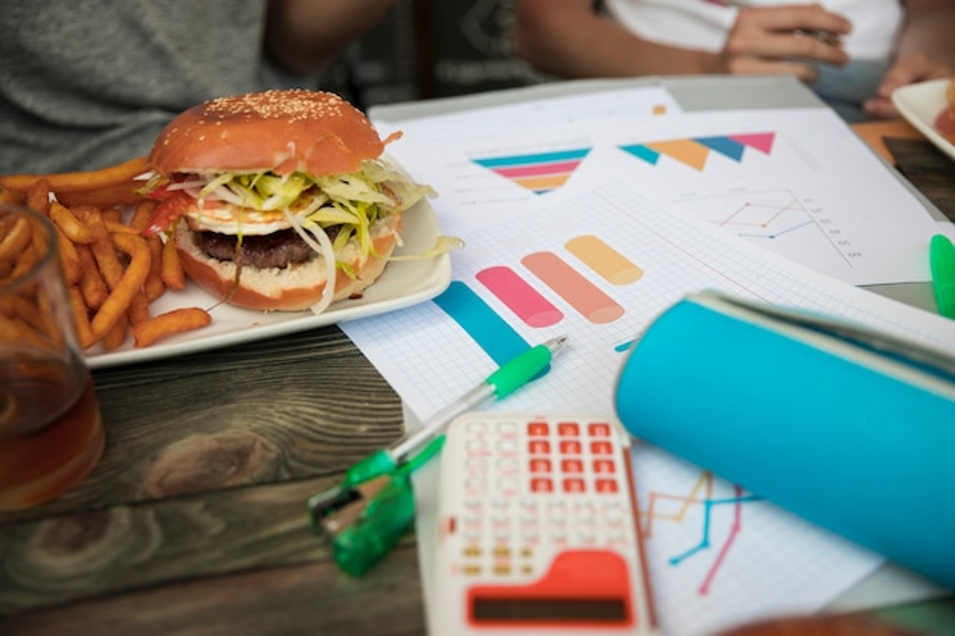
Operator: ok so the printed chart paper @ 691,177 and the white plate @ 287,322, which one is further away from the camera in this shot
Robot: the printed chart paper
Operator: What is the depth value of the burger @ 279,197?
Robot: about 56.5 cm
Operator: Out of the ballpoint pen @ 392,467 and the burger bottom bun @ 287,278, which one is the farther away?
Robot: the burger bottom bun
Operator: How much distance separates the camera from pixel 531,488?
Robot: about 46.0 cm
